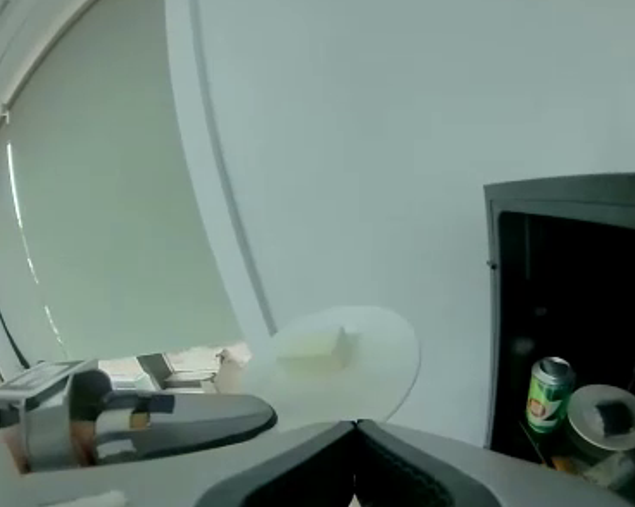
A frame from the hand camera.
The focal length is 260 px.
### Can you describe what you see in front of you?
A pale wall fills most of the view, with a light greenish panel or blind on the left and a round whitish disc low in the middle. On the right is an open dark box-like compartment with a few items inside, including a can. Dark gripper fingers are at the bottom edge, and a shiny, reflective object is at the lower left.

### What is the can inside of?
The dark, open box-like compartment

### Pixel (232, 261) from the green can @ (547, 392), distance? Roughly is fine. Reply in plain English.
Going straight from pixel (232, 261) to the green can @ (547, 392) covers 31 inches.

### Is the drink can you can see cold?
I can't tell its temperature from a photo.

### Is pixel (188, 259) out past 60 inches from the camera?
No

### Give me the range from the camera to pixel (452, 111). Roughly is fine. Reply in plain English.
In camera coordinates, pixel (452, 111) has a depth of 21 inches.

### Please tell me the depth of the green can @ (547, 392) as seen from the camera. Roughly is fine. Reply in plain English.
The camera is separated from the green can @ (547, 392) by 10 inches.

